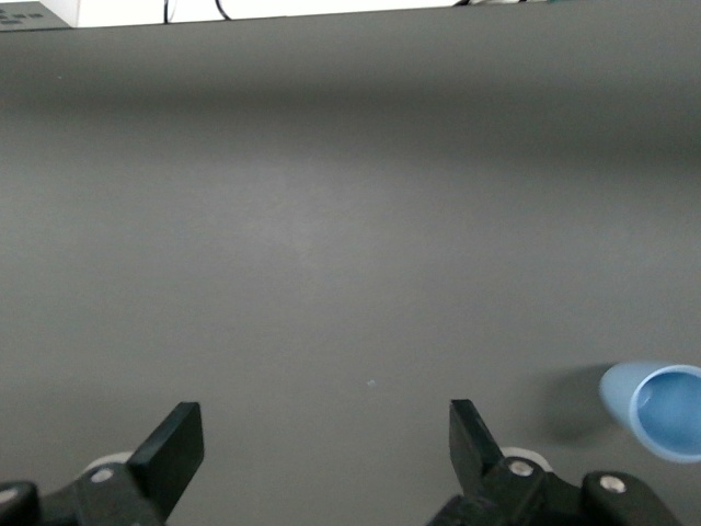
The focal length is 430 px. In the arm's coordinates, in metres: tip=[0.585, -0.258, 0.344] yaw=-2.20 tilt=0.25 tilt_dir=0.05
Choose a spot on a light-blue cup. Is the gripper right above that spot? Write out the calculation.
Light-blue cup: at (653, 397)
Going straight down, the gripper lands at: (394, 349)
Offset right in the image: about 0.273 m
Offset up in the image: about -0.050 m
Image right, in the arm's axes = (cos(yaw), sin(yaw)) = (cos(-2.20), sin(-2.20)) = (-0.589, -0.808)
Image up, in the arm's axes = (-sin(yaw), cos(yaw)) = (0.808, -0.589)
Move = offset right * image right + offset up * image up = 0.273 * (-0.589, -0.808) + (-0.050) * (0.808, -0.589) = (-0.201, -0.191) m
New position = tip + move = (0.585, -0.258) + (-0.201, -0.191) = (0.384, -0.449) m
Length of the move = sqrt((-0.201)^2 + (-0.191)^2) = 0.277 m
Lined up (within 0.02 m)? 0.277 >= 0.02, so no
